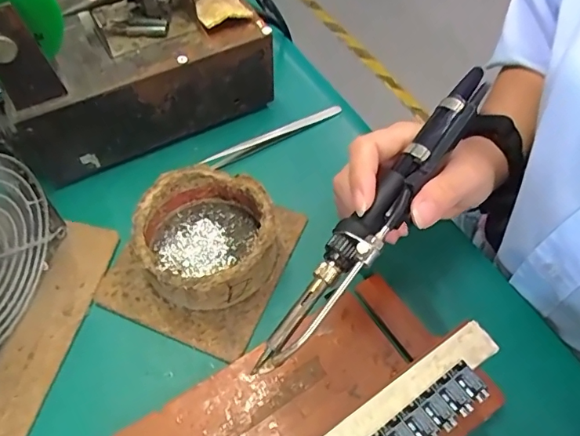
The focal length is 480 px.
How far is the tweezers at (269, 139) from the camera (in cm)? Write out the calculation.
Edges: (208, 165), (339, 105)
True size across the line of sight ≈ 11.0 cm
Size in the image = √((339 - 208)² + (165 - 105)²) = 144 px
Depth = focal length × true size / size in the image = 480 × 11.0 / 144 = 36.7 cm
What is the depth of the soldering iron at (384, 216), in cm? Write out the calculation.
Edges: (486, 84), (251, 373)
True size across the line of sight ≈ 19.5 cm
Size in the image = √((486 - 251)² + (373 - 84)²) = 372 px
Depth = focal length × true size / size in the image = 480 × 19.5 / 372 = 25.2 cm
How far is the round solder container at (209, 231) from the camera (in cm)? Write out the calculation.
Edges: (132, 237), (276, 237)
True size across the line of sight ≈ 8.9 cm
Size in the image = 276 - 132 = 144 px
Depth = focal length × true size / size in the image = 480 × 8.9 / 144 = 29.7 cm
